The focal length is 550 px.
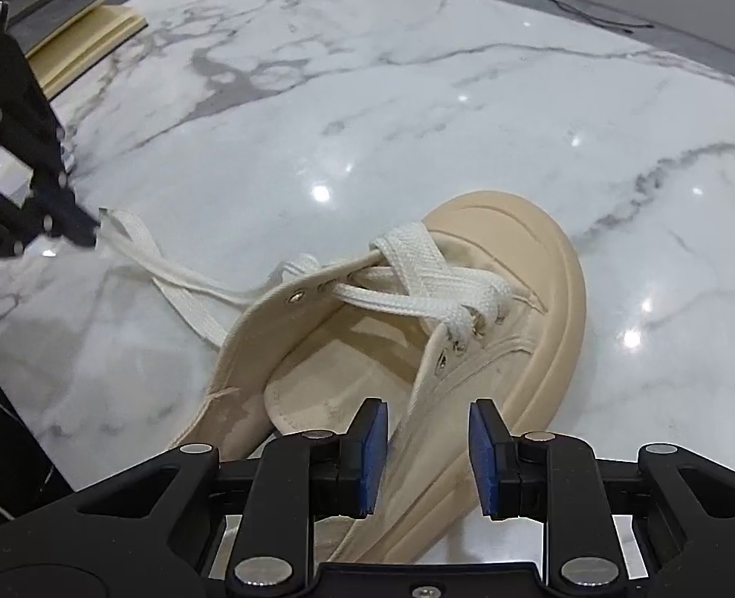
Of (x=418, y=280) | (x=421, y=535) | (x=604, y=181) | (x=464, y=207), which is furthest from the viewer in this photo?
(x=604, y=181)

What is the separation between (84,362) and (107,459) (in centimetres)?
7.0

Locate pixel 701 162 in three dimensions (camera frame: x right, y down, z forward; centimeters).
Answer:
(24.6, -10.1, 35.1)

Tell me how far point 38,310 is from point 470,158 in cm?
32.6

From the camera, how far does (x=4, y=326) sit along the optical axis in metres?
0.341

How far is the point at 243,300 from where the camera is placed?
0.324 meters

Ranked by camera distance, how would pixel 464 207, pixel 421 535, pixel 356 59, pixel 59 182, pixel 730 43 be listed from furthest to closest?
pixel 730 43, pixel 356 59, pixel 59 182, pixel 464 207, pixel 421 535

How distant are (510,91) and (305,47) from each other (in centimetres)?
21.4

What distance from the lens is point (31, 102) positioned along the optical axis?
26.6 cm

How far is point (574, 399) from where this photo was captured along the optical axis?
0.860 feet

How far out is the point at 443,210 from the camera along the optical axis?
26.9 cm

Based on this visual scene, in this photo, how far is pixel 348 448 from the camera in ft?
0.344

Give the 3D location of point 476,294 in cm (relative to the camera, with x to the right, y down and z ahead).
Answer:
(4.1, -0.2, 20.8)

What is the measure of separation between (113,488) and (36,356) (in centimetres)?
30.5

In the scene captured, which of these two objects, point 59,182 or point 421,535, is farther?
point 59,182

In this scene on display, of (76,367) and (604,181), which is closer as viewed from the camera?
(76,367)

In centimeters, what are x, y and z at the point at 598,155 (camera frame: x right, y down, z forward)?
(16.4, -10.3, 36.6)

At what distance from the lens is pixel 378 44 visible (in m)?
0.492

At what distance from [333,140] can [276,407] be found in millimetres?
250

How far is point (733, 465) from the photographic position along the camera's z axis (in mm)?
224

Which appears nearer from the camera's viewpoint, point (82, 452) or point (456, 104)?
point (82, 452)

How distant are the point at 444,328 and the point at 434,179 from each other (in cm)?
19.6

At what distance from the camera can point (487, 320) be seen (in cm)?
20.7
